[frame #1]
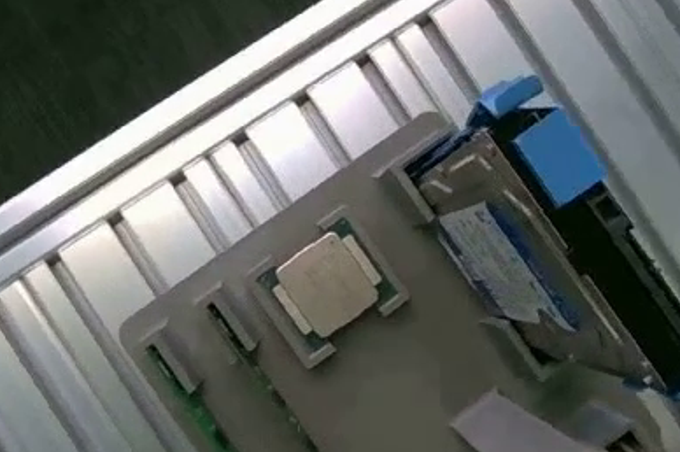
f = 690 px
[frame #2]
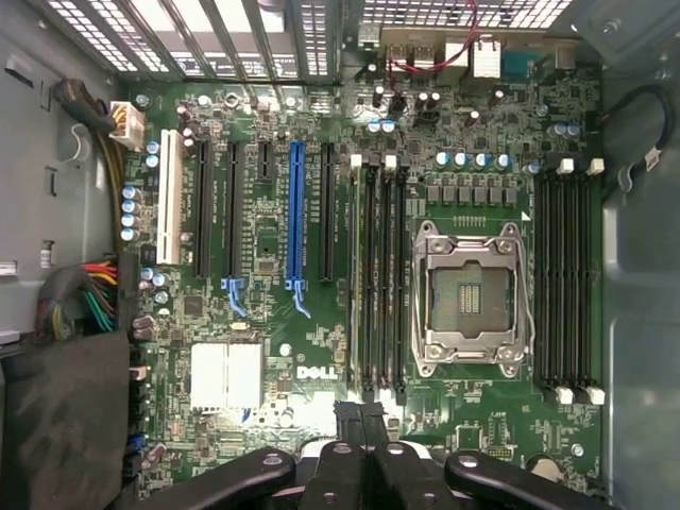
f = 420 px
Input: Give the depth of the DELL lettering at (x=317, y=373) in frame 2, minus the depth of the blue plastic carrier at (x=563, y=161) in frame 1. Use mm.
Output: 63
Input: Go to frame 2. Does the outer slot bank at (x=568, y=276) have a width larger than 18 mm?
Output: Yep
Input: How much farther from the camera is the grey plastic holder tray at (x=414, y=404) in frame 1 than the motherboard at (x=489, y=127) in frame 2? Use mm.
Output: 77
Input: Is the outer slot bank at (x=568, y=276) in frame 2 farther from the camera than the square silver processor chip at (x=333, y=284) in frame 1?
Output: Nope
